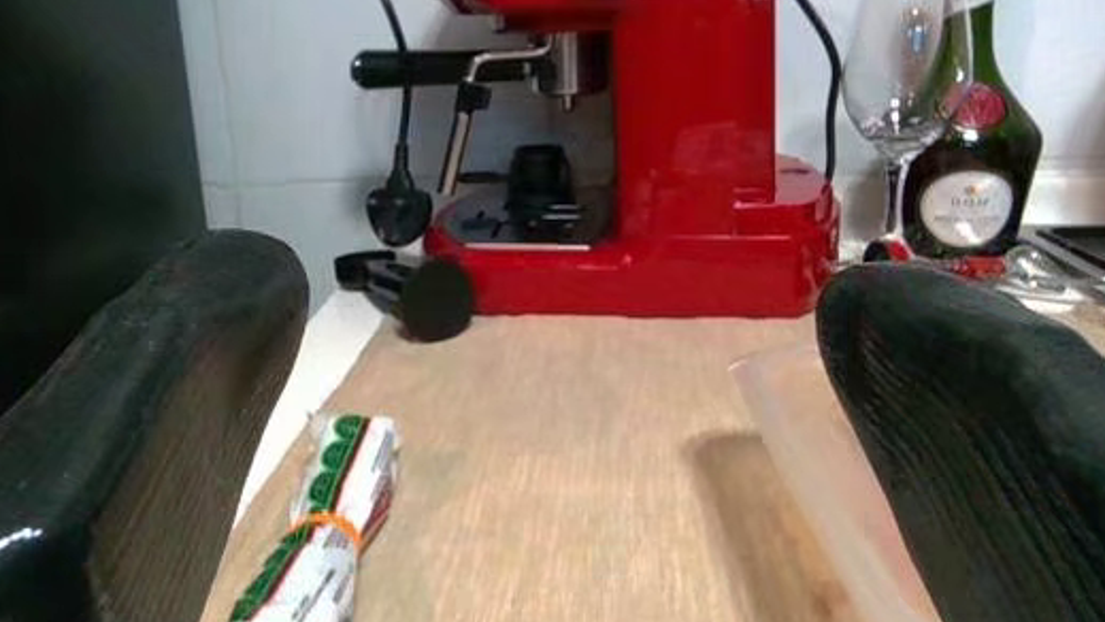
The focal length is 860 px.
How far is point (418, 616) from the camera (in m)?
0.276
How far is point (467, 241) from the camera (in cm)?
56.5
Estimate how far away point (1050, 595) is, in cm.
6.4
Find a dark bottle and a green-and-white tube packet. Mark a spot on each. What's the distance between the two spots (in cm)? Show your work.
Dark bottle: pixel (967, 152), depth ≈ 57.0 cm
Green-and-white tube packet: pixel (311, 552), depth ≈ 26.1 cm
Gap across the image ≈ 40.0 cm
Depth gap = 57.0 - 26.1 = 30.9 cm
Straight-line distance = sqrt(gap across the image^2 + depth gap^2) = sqrt(40.0^2 + 30.9^2) = 50.5 cm
